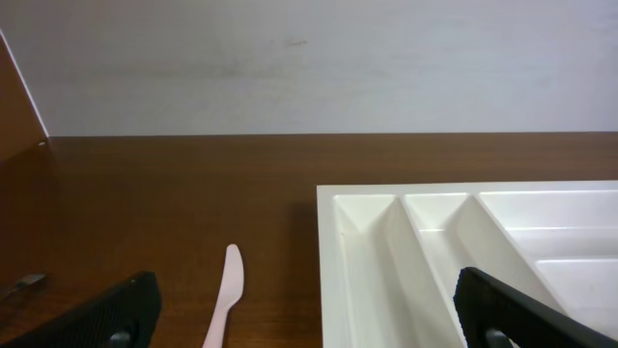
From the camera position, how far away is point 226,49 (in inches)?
21.40

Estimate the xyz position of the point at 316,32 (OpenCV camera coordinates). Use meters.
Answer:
(0.010, -0.242, 0.530)

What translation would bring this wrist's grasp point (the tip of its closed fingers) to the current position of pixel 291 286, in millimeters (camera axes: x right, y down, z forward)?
(-18, 73, 205)

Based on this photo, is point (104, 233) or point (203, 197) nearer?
point (104, 233)

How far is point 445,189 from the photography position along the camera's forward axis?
35.5cm

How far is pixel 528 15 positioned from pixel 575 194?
33.5 centimetres

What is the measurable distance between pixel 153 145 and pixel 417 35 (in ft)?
1.688

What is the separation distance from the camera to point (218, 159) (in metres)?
0.533

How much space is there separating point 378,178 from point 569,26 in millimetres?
424

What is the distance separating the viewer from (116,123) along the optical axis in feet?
1.998

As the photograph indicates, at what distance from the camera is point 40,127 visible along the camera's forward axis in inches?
24.14

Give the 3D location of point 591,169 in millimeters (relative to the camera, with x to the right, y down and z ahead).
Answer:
(436, -8, 481)

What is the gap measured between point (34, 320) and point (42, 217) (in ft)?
0.587

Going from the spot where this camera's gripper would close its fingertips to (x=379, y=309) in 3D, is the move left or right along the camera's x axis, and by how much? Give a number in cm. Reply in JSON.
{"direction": "right", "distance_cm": 6.3}

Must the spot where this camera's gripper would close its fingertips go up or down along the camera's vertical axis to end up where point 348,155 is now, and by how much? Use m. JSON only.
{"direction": "up", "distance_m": 0.067}

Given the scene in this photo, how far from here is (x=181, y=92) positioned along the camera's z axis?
57.9 cm

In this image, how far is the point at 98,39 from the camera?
1.763ft

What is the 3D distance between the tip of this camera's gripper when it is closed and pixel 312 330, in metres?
0.191

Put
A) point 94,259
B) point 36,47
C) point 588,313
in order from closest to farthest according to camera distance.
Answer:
point 588,313, point 94,259, point 36,47

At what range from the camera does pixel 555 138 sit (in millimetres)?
583

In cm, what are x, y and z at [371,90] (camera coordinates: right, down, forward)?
(11.2, -15.5, 57.7)

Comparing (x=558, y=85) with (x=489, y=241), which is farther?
(x=558, y=85)

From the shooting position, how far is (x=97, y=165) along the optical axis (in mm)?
521

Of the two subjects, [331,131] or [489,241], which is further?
[331,131]

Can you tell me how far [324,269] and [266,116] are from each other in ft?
1.340

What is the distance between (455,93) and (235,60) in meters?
0.405

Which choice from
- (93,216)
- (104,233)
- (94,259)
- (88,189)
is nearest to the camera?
(94,259)
